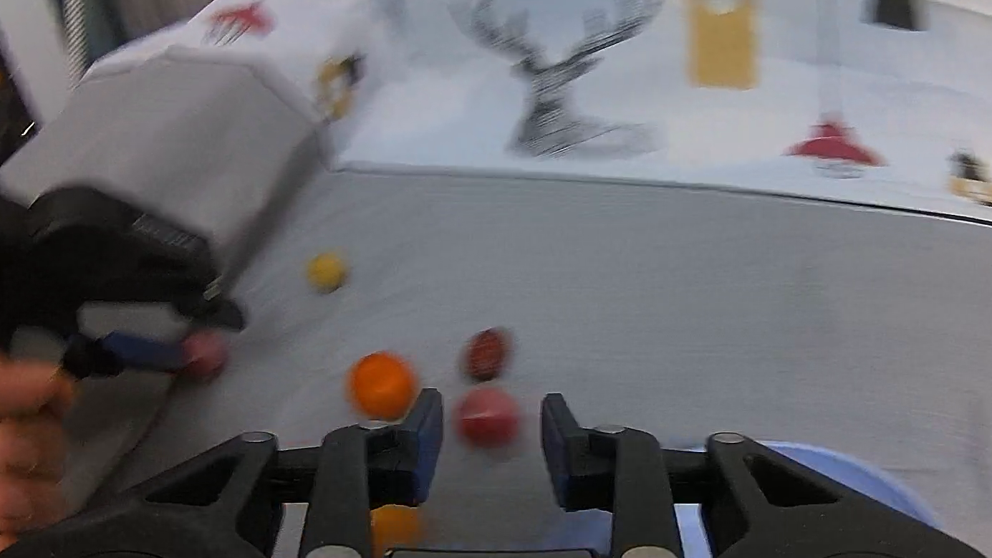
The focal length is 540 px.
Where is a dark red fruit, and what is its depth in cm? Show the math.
Location: (488, 354)
Edge pixels: (465, 348), (508, 362)
Size in pixels = √((508 - 465)² + (362 - 348)²) = 45 px
Physical size ≈ 2.4 cm
Distance = focal length × physical size / size in pixels = 540 × 2.4 / 45 = 28.8 cm
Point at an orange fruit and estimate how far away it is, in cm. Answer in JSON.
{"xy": [383, 383], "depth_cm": 26.6}
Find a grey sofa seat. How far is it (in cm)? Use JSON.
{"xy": [713, 301], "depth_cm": 29.3}
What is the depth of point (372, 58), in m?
0.499
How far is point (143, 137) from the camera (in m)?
0.309
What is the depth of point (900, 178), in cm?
33.2
